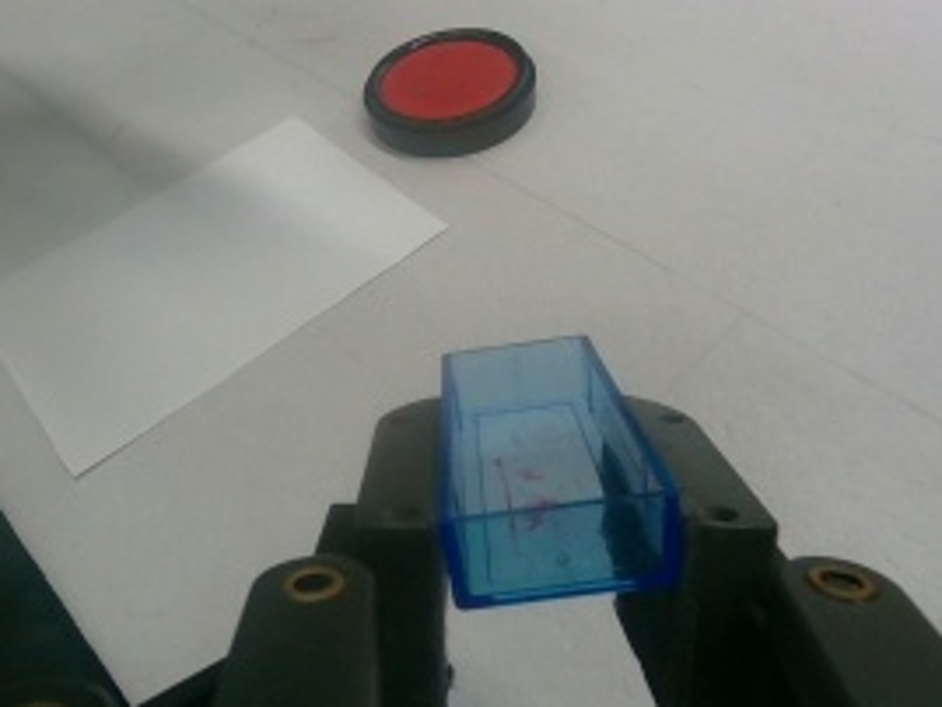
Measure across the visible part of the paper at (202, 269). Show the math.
Actual size ≈ 14.4 cm
Opposite edges: (21, 389), (357, 168)
Apparent size = √((357 - 21)² + (389 - 168)²) = 402 px
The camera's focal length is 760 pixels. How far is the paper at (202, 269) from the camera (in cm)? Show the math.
Distance from the camera = focal length · actual size / apparent size = 760 · 14.4 / 402 = 27.2 cm
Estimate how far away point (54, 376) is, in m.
0.25
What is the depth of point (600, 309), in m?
0.24
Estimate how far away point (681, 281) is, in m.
0.24
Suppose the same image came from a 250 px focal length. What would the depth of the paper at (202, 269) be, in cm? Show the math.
Distance from the camera = focal length · actual size / apparent size = 250 · 14.4 / 402 = 9.0 cm
